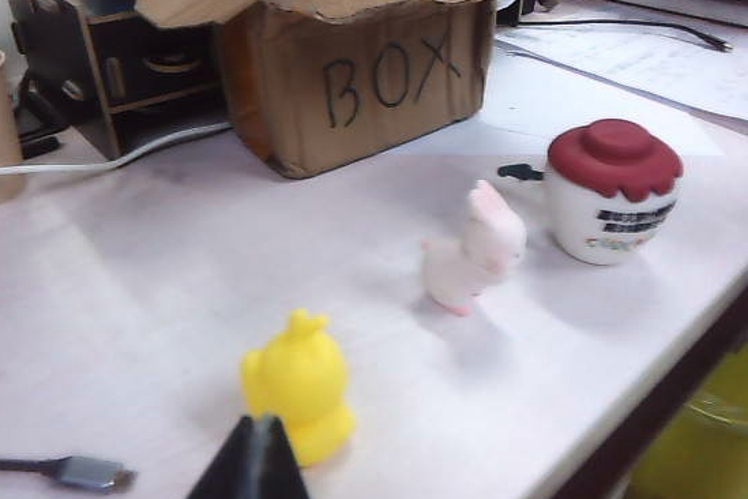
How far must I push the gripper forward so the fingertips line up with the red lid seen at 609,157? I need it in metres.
0.213 m

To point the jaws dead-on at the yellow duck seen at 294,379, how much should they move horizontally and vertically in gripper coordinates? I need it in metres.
Left: 0.002 m and down: 0.095 m

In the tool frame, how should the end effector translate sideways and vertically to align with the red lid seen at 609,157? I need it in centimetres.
Right: 14.9 cm and down: 5.6 cm

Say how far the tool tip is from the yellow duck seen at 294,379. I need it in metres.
0.140 m

